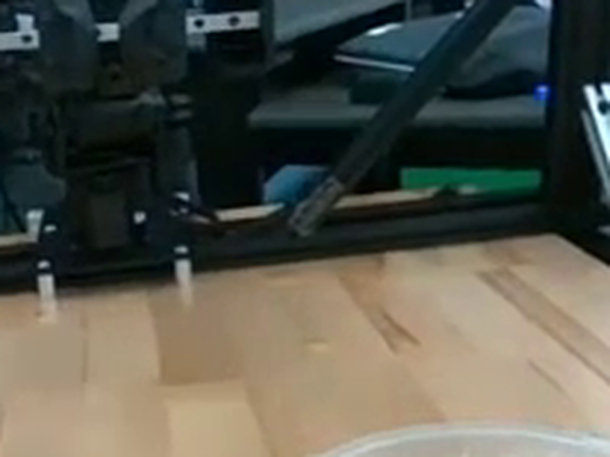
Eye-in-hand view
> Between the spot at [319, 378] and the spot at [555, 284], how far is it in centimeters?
21.4 cm.
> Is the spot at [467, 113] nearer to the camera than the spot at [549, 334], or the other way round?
The spot at [549, 334].
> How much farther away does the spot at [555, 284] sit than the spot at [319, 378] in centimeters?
13.5 cm.
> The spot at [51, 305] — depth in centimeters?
69.2 cm.
